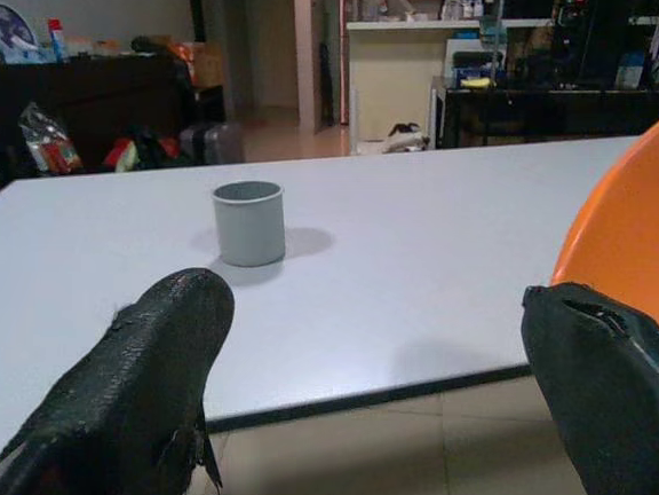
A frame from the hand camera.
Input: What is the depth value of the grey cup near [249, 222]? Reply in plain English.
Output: The distance between the lens and the grey cup near [249, 222] is 46.6 centimeters.
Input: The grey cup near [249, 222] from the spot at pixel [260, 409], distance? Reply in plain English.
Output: Going straight from the grey cup near [249, 222] to the spot at pixel [260, 409] covers 20.4 centimeters.
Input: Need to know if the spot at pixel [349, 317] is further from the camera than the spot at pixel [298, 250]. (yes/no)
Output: No.
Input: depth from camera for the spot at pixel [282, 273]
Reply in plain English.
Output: Measured from the camera, the spot at pixel [282, 273] is 48.9 centimeters away.
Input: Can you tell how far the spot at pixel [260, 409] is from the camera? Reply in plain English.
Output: Relative to the camera, the spot at pixel [260, 409] sits at a depth of 31.4 centimeters.
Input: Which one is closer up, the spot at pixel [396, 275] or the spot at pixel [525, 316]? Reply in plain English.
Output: In the comparison between the spot at pixel [396, 275] and the spot at pixel [525, 316], the closer to the camera is the spot at pixel [525, 316].
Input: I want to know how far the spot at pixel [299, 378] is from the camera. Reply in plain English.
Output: The spot at pixel [299, 378] appears at a camera distance of 34.2 centimeters.
